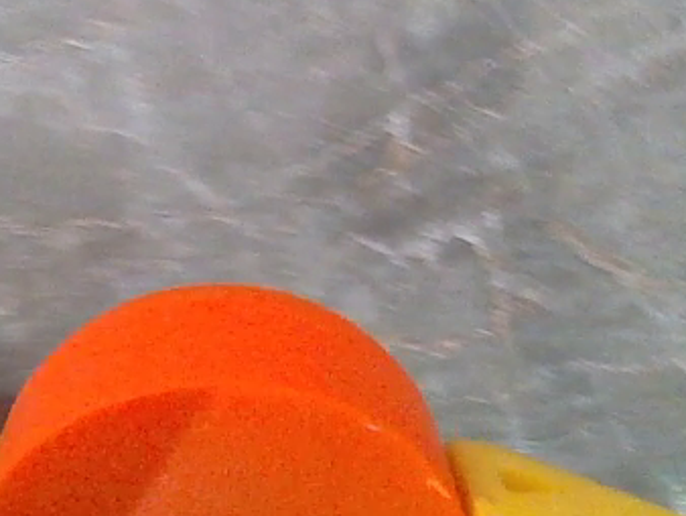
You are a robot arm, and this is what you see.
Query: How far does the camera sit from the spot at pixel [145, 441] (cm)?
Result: Approximately 6.8 centimetres.
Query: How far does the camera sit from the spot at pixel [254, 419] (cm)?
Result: Approximately 6.8 centimetres.
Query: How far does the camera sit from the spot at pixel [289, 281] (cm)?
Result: Approximately 21.1 centimetres.
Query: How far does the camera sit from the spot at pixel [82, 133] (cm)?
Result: Approximately 20.7 centimetres.
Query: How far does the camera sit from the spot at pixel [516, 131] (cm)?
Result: Approximately 19.3 centimetres.
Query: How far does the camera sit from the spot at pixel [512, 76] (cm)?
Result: Approximately 19.0 centimetres.
